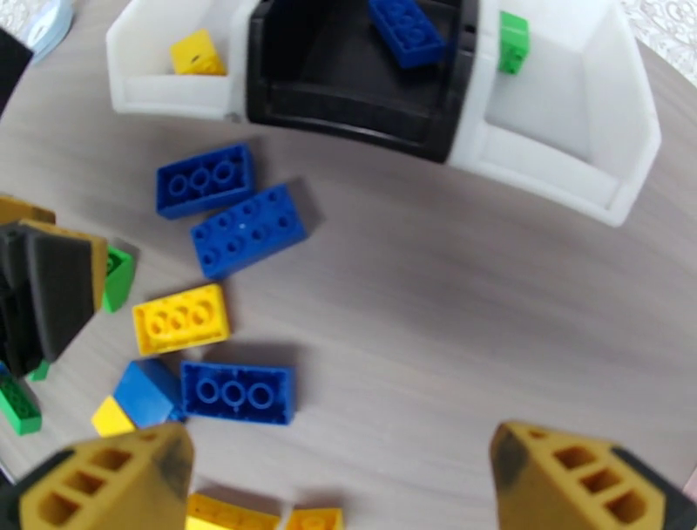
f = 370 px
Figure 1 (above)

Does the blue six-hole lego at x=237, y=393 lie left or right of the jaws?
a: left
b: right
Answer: a
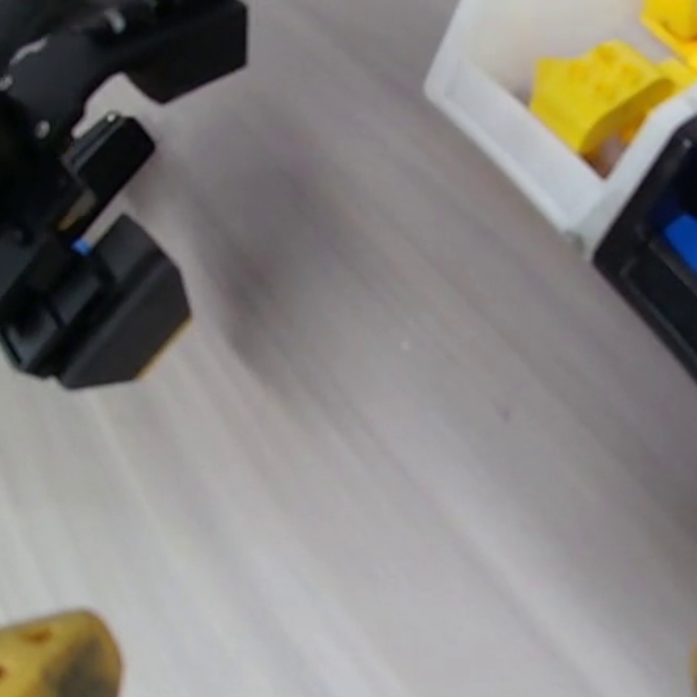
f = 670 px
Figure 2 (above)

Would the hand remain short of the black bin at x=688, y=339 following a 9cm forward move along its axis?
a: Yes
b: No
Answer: a
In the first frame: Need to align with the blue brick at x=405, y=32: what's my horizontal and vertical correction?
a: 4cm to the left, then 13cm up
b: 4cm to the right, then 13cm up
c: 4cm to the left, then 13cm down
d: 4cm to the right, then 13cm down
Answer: b
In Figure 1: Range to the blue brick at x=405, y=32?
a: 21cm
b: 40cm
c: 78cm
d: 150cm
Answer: a
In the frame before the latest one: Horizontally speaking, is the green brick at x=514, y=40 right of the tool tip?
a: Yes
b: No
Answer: a
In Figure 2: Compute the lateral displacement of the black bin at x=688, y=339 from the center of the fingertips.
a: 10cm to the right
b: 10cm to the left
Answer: a
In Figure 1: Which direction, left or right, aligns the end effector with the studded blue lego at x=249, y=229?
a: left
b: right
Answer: a
